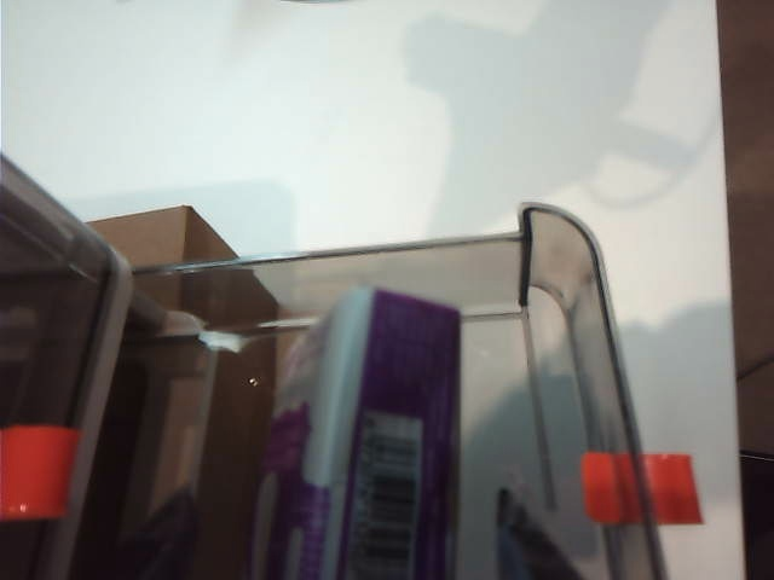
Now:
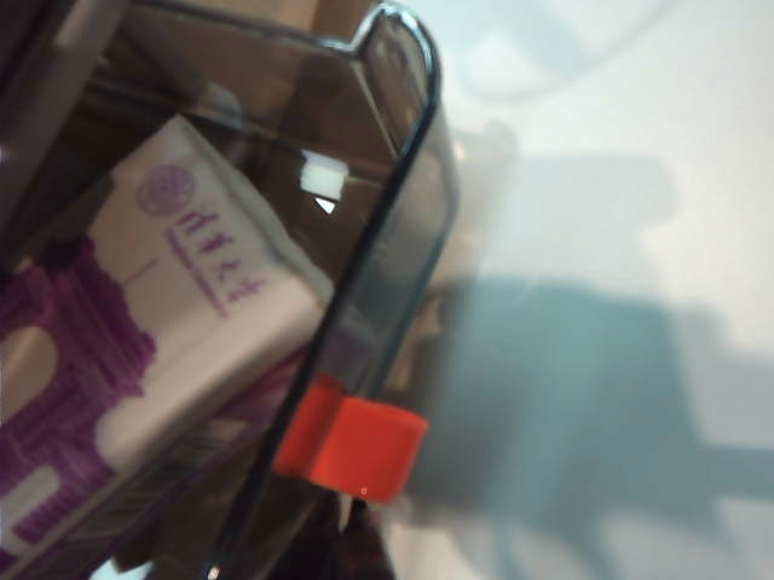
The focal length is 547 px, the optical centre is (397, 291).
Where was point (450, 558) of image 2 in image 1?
out of view
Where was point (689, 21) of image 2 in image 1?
[455, 206]
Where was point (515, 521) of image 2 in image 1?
out of view
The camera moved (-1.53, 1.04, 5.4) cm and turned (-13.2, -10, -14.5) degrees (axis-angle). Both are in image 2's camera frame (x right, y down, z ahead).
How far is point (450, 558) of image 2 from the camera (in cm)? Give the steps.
Match in image 1: out of view, so can't triangulate
Depth ≈ 18.9 cm
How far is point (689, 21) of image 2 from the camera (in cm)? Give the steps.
Match in image 1: (455, 206)
Lens distortion: small
Corrected for the turn = (455, 206) rotated by (13.2, 10, 14.5) degrees = (600, 97)
Parallax in x = 600 - 689 = -89 px
Pixels from centre = 600 - 397 = 203 px
Depth = (focal length × move right - pixels from centre × move ahead) / parallax = (547 × (-1.53) - 203 × 5.4) / (-89) = (-836.91 - 1096.2) / (-89) = -1933.11 / (-89) = 21.7 cm
